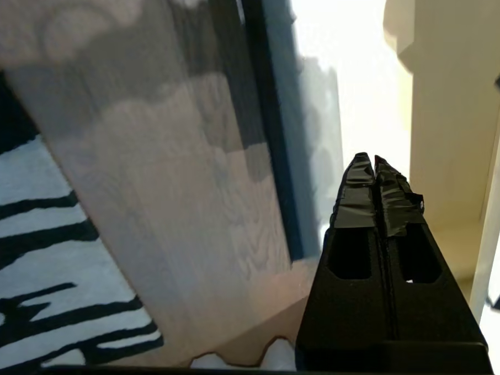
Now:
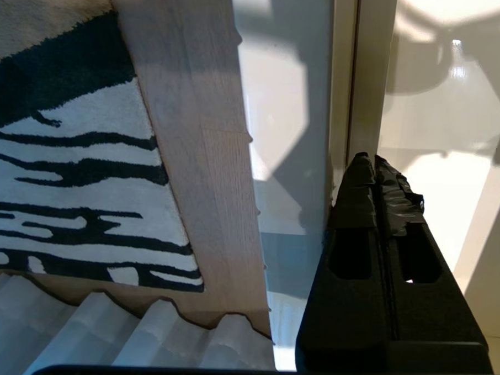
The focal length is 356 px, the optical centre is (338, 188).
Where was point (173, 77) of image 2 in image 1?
[81, 123]
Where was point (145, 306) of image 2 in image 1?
out of view
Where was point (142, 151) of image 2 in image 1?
[62, 210]
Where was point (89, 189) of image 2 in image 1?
[2, 275]
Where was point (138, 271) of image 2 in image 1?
[83, 351]
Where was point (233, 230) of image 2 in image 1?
[181, 263]
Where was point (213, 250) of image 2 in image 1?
[165, 293]
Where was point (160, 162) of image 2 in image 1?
[86, 216]
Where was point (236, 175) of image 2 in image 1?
[172, 204]
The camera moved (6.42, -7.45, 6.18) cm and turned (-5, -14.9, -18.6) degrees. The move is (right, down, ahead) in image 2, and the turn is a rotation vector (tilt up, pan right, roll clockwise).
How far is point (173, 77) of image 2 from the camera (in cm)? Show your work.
Match in image 1: (81, 123)
Lens distortion: small
Corrected for the turn = (81, 123) rotated by (5, 14.9, 18.6) degrees = (230, 44)
Disparity in x = 230 - 173 = 57 px
Pixels from centre = 230 - 338 = -108 px
Depth = (focal length * move right - pixels from centre * move ahead) / disparity = (356 * 6.42 - (-108) * 6.18) / 57 = (2285.52 - (-667.44)) / 57 = 2952.96 / 57 = 51.8 cm
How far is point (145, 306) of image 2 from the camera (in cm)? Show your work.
Match in image 1: out of view, so can't triangulate
Depth by eye: about 88.4 cm
